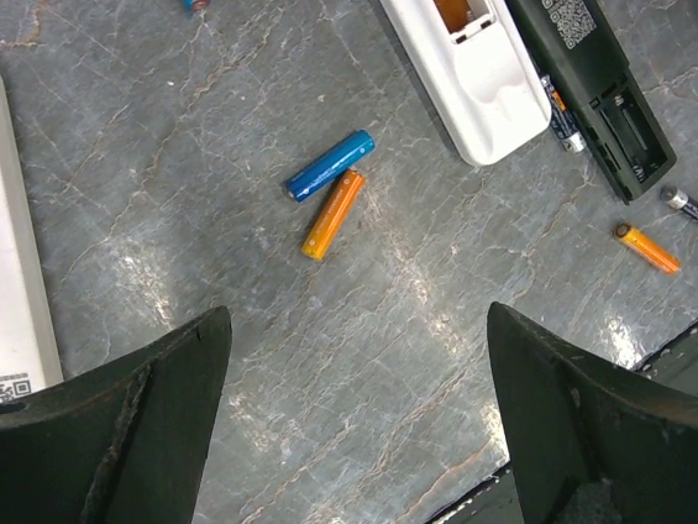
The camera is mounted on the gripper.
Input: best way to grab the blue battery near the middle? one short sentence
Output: Close the jaws gently across its sides near the middle, since it can roll.
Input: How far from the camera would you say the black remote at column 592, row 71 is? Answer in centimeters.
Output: 22.8 cm
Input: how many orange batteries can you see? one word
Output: Two
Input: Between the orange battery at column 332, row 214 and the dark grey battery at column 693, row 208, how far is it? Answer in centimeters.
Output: 20.5 cm
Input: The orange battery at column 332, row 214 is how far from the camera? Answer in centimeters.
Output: 21.4 cm
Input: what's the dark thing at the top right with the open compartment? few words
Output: a dark remote control, back side up
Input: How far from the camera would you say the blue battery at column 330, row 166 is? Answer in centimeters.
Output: 21.0 cm
